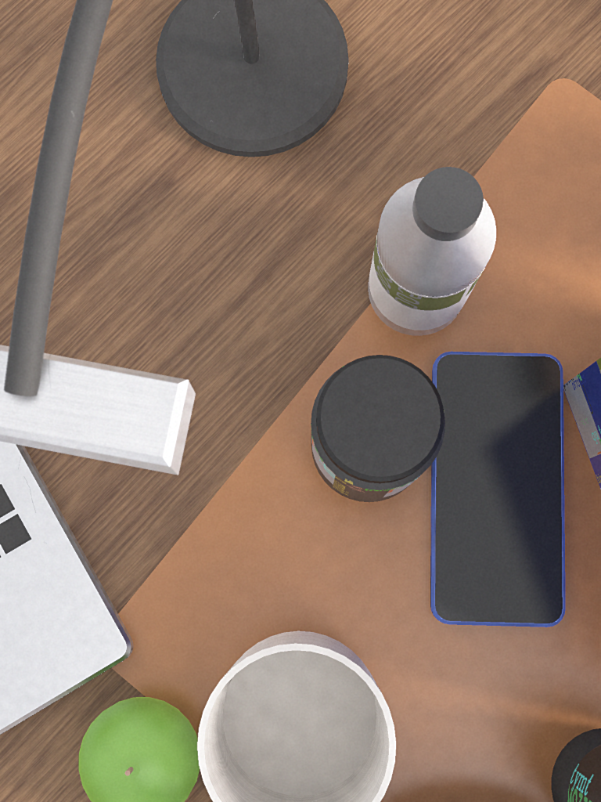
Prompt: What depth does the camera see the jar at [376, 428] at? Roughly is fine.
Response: The depth is 506 mm.

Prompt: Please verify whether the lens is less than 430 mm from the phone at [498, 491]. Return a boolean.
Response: False

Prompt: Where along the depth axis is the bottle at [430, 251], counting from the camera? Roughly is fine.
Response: It's 509 mm away.

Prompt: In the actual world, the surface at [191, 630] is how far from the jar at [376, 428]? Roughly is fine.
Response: About 181 mm.

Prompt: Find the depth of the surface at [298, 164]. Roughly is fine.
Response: It's about 651 mm away.

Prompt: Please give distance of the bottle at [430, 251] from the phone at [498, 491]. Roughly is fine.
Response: About 164 mm.

